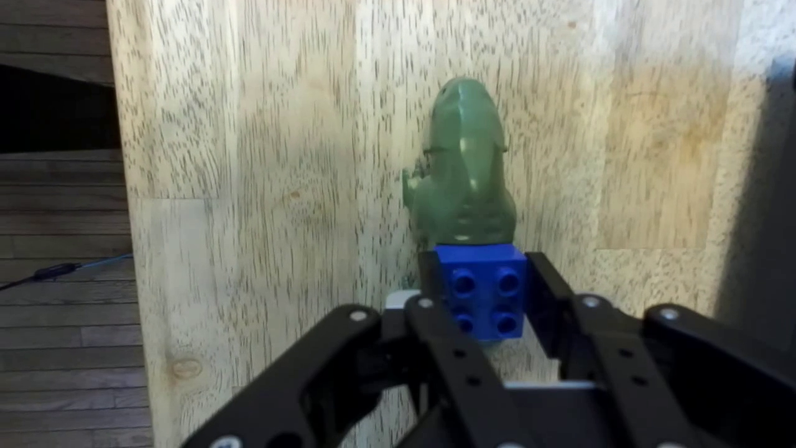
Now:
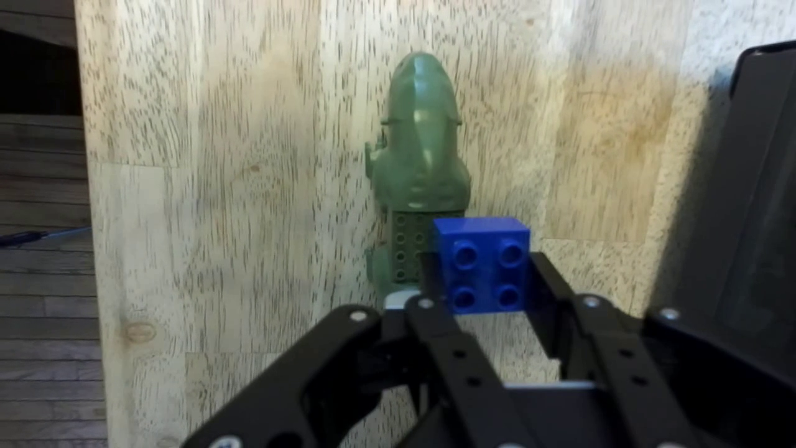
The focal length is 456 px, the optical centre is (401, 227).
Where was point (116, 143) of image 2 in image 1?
[156, 178]
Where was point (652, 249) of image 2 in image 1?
[713, 254]
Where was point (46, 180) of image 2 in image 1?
[79, 213]
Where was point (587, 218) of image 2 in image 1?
[642, 226]
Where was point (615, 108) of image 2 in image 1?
[666, 108]
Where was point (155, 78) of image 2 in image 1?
[193, 109]
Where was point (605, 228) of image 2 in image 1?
[662, 235]
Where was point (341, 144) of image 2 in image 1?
[381, 164]
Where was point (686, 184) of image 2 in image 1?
[747, 183]
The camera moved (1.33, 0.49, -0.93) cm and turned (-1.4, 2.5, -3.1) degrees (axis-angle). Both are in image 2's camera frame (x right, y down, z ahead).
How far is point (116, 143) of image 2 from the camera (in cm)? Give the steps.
Match in image 1: (156, 178)
Lens distortion: small
Corrected for the turn = (156, 178) rotated by (1.4, -2.5, 3.1) degrees = (132, 151)
Parallax in x = 132 - 116 = 16 px
Pixels from centre = 132 - 401 = -269 px
Depth = (focal length * move right - pixels from centre * move ahead) / parallax = (456 * 1.33 - (-269) * (-0.93)) / 16 = (606.48 - 250.17) / 16 = 356.31 / 16 = 22.3 cm
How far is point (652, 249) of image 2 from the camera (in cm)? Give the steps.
Match in image 1: (713, 254)
Lens distortion: small
Corrected for the turn = (713, 254) rotated by (1.4, -2.5, 3.1) degrees = (683, 258)
Parallax in x = 683 - 652 = 31 px
Pixels from centre = 683 - 401 = 282 px
Depth = (focal length * move right - pixels from centre * move ahead) / parallax = (456 * 1.33 - 282 * (-0.93)) / 31 = (606.48 - (-262.26)) / 31 = 868.74 / 31 = 28.0 cm
